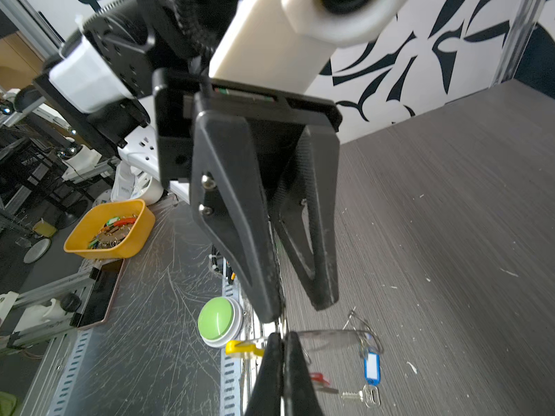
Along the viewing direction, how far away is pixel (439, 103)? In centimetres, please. 70.3 cm
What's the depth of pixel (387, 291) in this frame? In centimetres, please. 40.5 cm
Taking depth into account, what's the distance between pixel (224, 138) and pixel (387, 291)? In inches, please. 16.2 in
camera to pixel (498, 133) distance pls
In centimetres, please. 52.5 cm
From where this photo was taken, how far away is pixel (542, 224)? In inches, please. 15.3 in
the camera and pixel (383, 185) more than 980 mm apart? no
